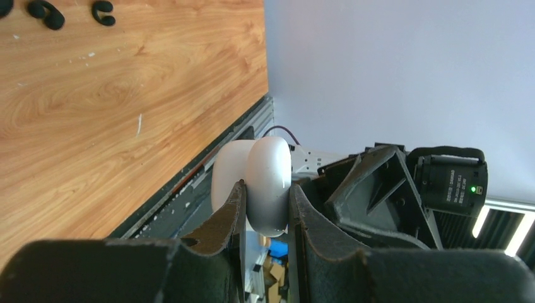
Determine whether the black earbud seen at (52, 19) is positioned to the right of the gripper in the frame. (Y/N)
N

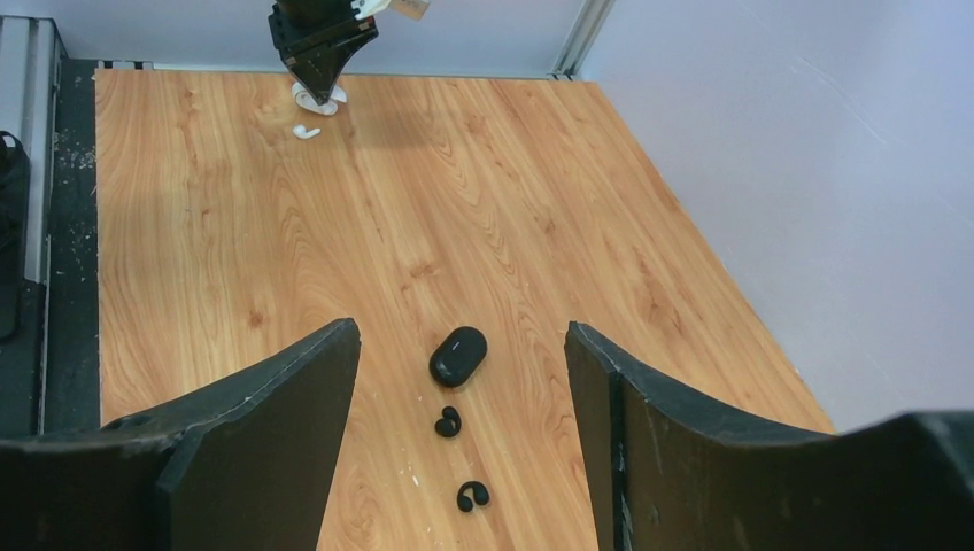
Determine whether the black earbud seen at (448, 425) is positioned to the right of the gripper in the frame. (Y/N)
N

